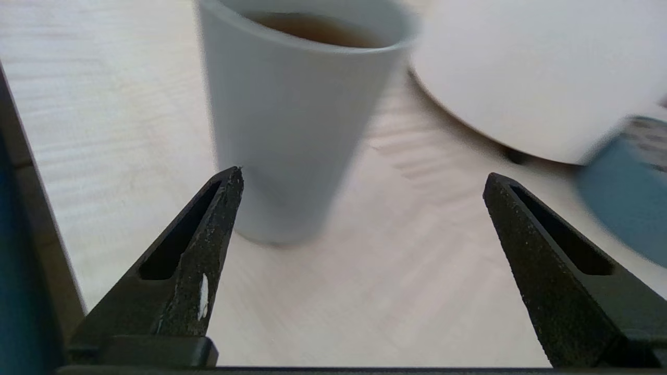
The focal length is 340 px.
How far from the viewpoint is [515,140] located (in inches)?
10.85

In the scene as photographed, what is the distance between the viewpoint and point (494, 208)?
0.418 feet

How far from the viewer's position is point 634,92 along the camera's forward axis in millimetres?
247

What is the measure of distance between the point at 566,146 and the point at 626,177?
0.153 ft

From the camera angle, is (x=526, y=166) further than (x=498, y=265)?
Yes

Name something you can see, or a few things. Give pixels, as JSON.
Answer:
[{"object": "cup", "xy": [291, 120]}]

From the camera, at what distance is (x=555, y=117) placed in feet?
0.858

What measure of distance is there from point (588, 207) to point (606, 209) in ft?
0.039

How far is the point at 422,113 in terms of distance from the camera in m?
0.304

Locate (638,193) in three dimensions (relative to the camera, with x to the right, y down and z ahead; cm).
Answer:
(21.6, 0.1, 23.7)

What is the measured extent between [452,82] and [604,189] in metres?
0.145

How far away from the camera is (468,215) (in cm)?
23.0

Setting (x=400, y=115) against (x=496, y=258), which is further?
(x=400, y=115)

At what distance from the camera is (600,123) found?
10.36 inches

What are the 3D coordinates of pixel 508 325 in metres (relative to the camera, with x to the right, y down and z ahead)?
(0.093, 0.071, 0.180)

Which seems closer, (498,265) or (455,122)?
(498,265)

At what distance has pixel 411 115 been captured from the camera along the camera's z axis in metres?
0.298

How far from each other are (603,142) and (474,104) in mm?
106
